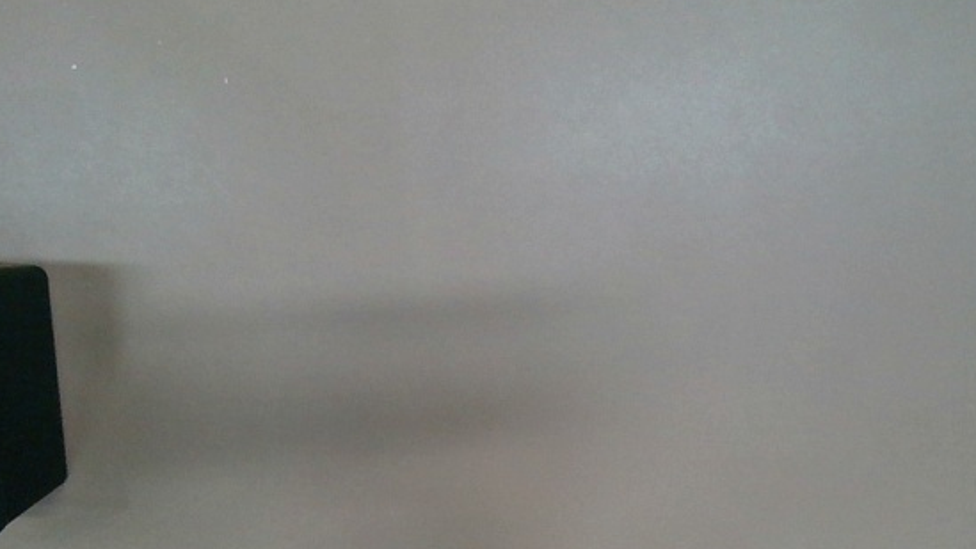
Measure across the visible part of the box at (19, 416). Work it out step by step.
Real size ≈ 22.8 cm
Opposite edges: (19, 265), (19, 516)
Size in the image = 516 - 265 = 251 px
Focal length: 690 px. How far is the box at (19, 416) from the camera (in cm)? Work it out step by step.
Depth = focal length × real size / size in the image = 690 × 22.8 / 251 = 62.7 cm
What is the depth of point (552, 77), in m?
0.61
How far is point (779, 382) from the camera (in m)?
0.65
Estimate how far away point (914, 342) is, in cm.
63.8
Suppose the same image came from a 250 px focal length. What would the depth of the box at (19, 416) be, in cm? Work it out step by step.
Depth = focal length × real size / size in the image = 250 × 22.8 / 251 = 22.7 cm
